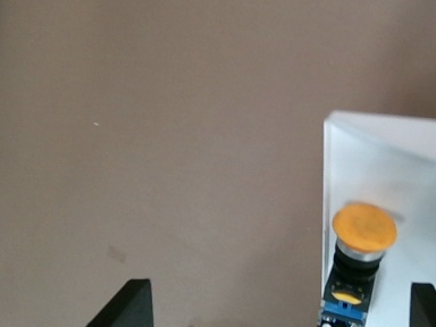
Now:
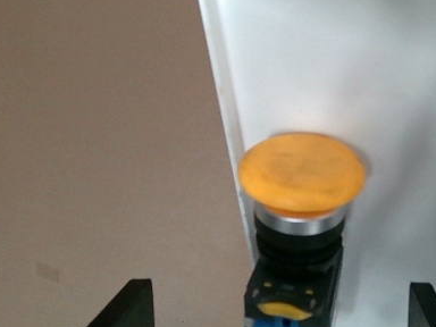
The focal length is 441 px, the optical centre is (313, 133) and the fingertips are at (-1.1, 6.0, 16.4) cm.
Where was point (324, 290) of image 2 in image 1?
[368, 290]
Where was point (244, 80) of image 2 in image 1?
[341, 175]
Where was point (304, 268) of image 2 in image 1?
[359, 277]
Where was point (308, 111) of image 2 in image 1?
[368, 193]
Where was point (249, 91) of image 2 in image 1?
[342, 181]
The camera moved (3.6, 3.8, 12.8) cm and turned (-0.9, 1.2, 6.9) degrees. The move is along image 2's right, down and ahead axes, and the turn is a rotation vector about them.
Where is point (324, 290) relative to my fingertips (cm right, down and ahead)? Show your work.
Same point in image 1: (368, 290)
Lens distortion: small
Corrected for the turn = (368, 290) rotated by (0.9, -1.2, -6.9) degrees = (376, 275)
Disparity in x = 376 - 324 = 52 px
Pixels from centre = 376 - 313 = 63 px
Depth = (focal length × move right - pixels from centre × move ahead) / disparity = (441 × 3.6 - 63 × 12.8) / 52 = (1587.6 - 806.4) / 52 = 781.2 / 52 = 15.0 cm
Right of the camera = (x - centre x) × depth / focal length = (324 - 313) × 15.0 / 441 = 0.4 cm
Down from the camera = (y - centre y) × depth / focal length = (290 - 133) × 15.0 / 441 = 5.3 cm
From the fingertips = (right, down, depth) - fingertips = (0.4, 5.3, 15.0) - (-1.1, 6.0, 16.4) = (1.5, -0.7, -1.4) cm
Between the fingers? yes
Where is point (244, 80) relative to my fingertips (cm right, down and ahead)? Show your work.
Same point in image 1: (341, 175)
Lens distortion: small
Corrected for the turn = (341, 175) rotated by (0.9, -1.2, -6.9) degrees = (336, 165)
Disparity in x = 336 - 244 = 92 px
Pixels from centre = 336 - 313 = 23 px
Depth = (focal length × move right - pixels from centre × move ahead) / disparity = (441 × 3.6 - 23 × 12.8) / 92 = (1587.6 - 294.4) / 92 = 1293.2 / 92 = 14.1 cm
Right of the camera = (x - centre x) × depth / focal length = (244 - 313) × 14.1 / 441 = -2.2 cm
Down from the camera = (y - centre y) × depth / focal length = (80 - 133) × 14.1 / 441 = -1.7 cm
From the fingertips = (right, down, depth) - fingertips = (-2.2, -1.7, 14.1) - (-1.1, 6.0, 16.4) = (-1.1, -7.7, -2.3) cm
Between the fingers? no
